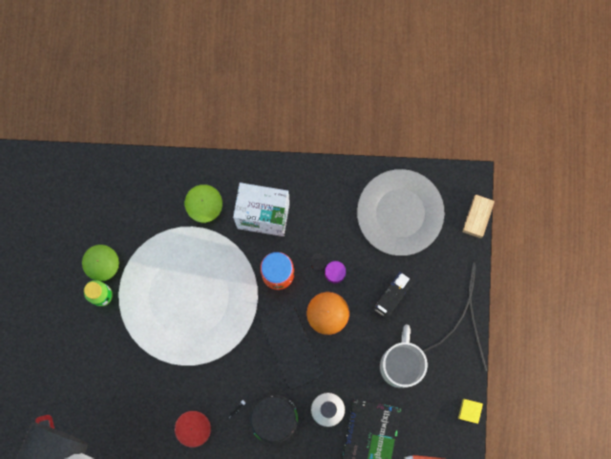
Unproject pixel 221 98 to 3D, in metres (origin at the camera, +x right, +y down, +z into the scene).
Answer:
(-0.207, -0.322, 3.430)

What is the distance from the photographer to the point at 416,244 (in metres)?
2.689

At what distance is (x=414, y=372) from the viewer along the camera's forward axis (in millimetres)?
2665

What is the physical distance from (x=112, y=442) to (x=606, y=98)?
1.542 metres

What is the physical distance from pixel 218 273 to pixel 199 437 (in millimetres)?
320

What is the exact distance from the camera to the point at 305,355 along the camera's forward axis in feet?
8.744

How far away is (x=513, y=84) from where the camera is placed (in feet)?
11.267

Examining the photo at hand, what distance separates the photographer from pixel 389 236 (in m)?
2.698

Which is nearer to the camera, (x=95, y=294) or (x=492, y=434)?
(x=95, y=294)

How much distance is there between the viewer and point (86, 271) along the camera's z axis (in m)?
2.645

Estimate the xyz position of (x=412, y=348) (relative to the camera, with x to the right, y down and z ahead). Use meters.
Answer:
(0.203, 0.225, 2.620)

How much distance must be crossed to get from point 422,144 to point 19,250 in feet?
3.720

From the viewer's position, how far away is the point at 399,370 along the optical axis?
2.666 m

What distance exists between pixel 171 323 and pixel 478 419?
0.616 m

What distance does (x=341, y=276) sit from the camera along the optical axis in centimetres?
265.4

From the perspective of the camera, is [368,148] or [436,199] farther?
[368,148]

